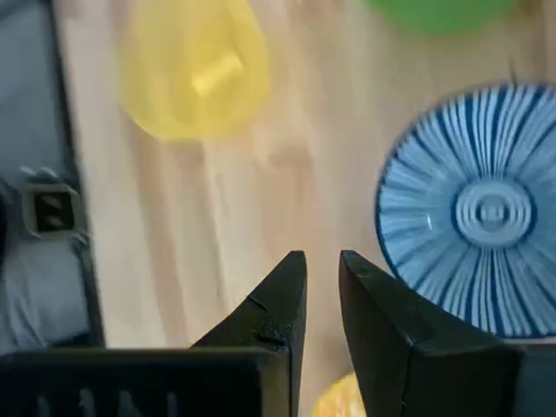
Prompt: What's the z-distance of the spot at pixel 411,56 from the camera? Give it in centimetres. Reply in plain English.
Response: The distance from the camera to the spot at pixel 411,56 is 24.0 cm.

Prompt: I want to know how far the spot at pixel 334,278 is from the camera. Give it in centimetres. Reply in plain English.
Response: The distance between the lens and the spot at pixel 334,278 is 25.9 cm.

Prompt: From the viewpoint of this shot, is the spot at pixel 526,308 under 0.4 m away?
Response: yes

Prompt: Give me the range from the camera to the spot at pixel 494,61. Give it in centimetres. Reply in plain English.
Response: The spot at pixel 494,61 sits 22.0 cm from the camera.

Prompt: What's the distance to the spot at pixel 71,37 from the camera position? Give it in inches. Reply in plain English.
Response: The spot at pixel 71,37 lies at roughly 14.4 in from the camera.

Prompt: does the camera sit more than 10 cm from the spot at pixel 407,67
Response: yes

